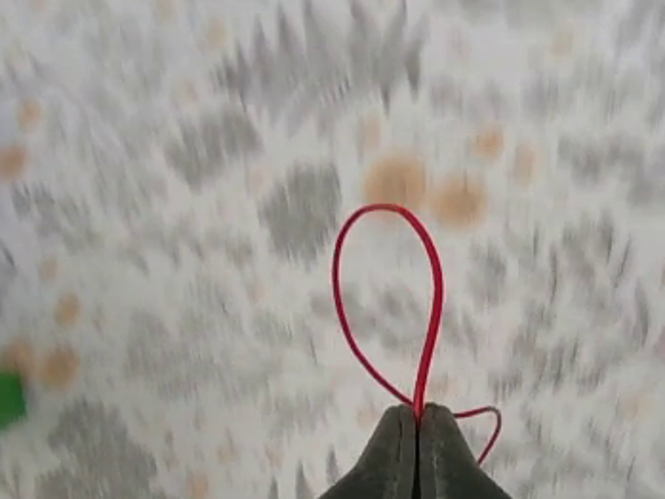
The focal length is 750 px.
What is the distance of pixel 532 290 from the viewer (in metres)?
0.372

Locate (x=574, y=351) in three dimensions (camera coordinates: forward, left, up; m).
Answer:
(0.352, -0.118, -0.049)

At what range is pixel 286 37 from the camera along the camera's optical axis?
0.510m

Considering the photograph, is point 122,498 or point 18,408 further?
point 18,408

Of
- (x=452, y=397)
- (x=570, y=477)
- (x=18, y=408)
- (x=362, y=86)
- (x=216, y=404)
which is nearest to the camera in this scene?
(x=570, y=477)

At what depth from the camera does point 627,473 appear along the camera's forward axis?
321 millimetres

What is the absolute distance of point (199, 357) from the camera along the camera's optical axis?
45.5 cm

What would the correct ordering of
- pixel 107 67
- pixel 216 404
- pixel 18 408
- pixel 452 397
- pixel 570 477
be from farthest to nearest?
pixel 107 67, pixel 18 408, pixel 216 404, pixel 452 397, pixel 570 477

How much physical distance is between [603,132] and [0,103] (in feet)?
1.523

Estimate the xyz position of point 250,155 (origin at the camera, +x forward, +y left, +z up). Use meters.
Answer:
(0.489, 0.050, 0.058)

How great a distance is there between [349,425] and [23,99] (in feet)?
1.260

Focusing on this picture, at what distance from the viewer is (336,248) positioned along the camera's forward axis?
43.4 cm

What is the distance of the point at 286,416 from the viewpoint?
1.357 feet

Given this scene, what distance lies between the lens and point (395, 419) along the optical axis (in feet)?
0.428

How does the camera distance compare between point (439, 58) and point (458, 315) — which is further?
point (439, 58)

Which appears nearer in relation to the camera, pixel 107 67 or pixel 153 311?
pixel 153 311

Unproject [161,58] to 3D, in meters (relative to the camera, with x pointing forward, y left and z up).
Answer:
(0.558, 0.118, 0.132)

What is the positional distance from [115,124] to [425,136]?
23.9 centimetres

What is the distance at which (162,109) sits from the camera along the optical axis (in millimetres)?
540

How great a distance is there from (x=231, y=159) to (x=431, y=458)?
40.4 cm

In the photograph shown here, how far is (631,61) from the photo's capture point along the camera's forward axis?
0.390 m

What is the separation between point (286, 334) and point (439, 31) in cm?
20.0
